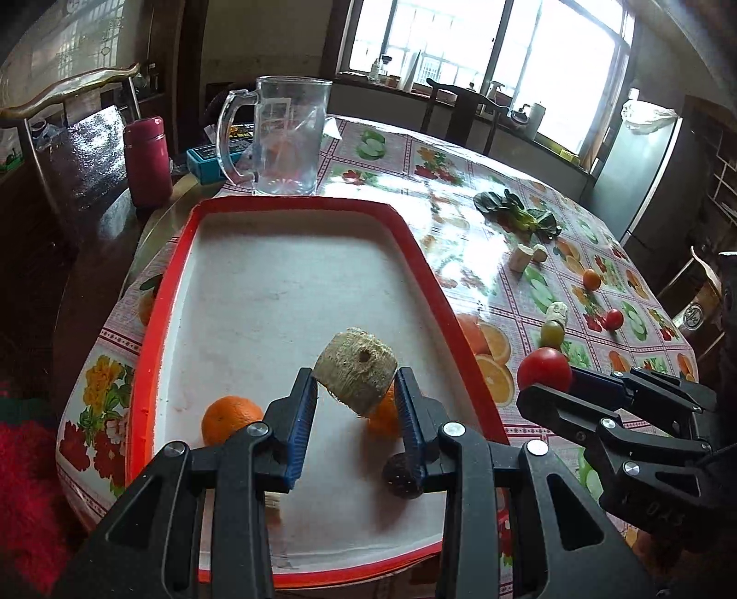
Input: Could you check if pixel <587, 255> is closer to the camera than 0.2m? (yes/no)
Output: No
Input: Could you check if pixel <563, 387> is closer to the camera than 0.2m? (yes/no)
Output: Yes
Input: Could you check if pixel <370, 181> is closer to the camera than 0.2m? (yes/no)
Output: No
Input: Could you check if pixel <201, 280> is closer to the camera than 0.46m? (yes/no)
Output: Yes
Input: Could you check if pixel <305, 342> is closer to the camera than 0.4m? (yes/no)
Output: Yes
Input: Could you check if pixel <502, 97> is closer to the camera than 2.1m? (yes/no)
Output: Yes
